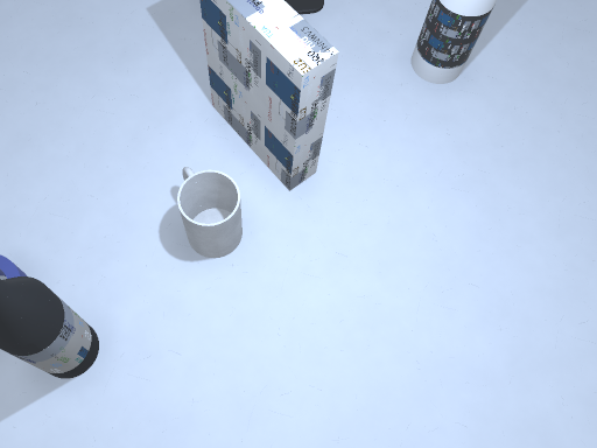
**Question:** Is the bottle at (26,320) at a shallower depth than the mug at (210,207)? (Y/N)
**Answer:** Y.

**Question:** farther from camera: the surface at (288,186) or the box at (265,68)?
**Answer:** The surface at (288,186).

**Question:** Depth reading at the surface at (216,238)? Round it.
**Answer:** 74 cm.

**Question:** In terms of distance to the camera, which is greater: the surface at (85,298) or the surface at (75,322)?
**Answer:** The surface at (85,298).

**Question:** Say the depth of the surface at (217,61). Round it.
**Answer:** 78 cm.

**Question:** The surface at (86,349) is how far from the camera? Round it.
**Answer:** 70 cm.

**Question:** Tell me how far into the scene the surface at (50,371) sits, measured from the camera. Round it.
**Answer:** 68 cm.

